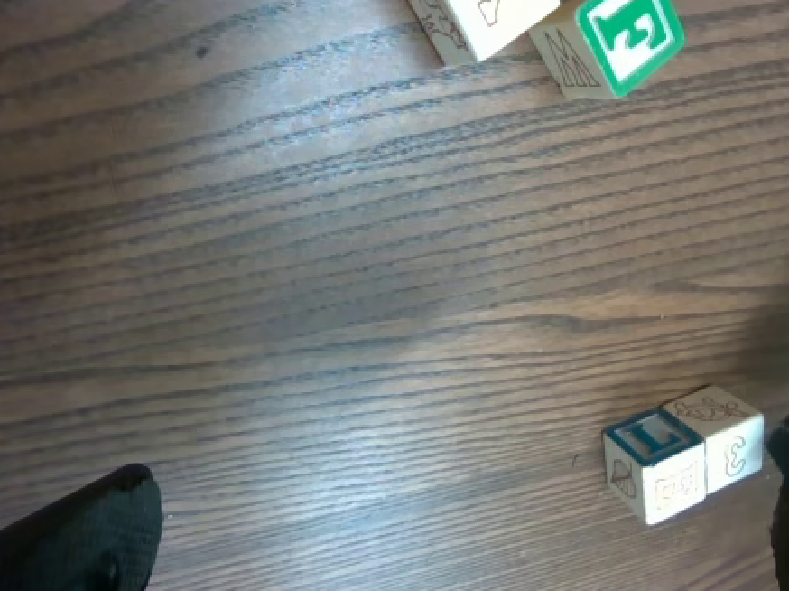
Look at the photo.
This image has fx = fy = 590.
Plotting raw top-origin pixel (x, y) centers on a standard y-up chart, which point sits nearer the chart's bottom, the pale wooden letter cube at (715, 414) or the pale block at (611, 37)?
a: the pale block
b: the pale wooden letter cube
a

In top-left-origin pixel coordinates, would checking whether the y of the pale wooden letter cube at (715, 414) exceeds the y of the pale block at (611, 37) return true?
a: yes
b: no
a

If you set aside whichever of the pale block at (611, 37) and the pale wooden letter cube at (715, 414) is farther from the camera, is the pale wooden letter cube at (715, 414) what remains?
a: no
b: yes
a

Would an on-camera flash light the pale wooden letter cube at (715, 414) more strongly than the pale block at (611, 37)?
a: yes
b: no
b

